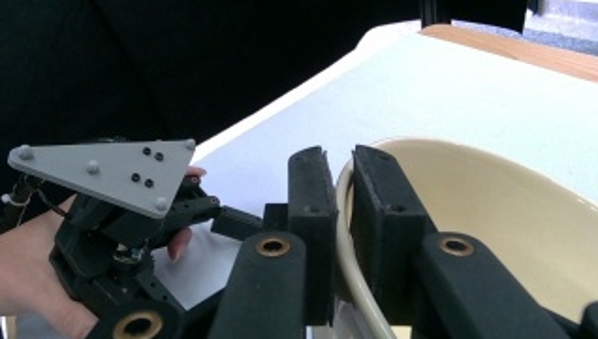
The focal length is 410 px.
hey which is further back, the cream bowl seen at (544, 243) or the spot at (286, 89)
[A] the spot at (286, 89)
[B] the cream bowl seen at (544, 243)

A

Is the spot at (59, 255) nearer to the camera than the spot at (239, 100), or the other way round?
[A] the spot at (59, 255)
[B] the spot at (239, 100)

A

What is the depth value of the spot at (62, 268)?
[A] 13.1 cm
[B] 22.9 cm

B

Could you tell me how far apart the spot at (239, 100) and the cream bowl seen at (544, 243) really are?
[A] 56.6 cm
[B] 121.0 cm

B

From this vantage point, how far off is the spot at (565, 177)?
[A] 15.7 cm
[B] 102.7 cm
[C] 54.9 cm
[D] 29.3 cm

D

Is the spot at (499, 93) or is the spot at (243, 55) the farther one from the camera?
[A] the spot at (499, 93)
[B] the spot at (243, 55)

B

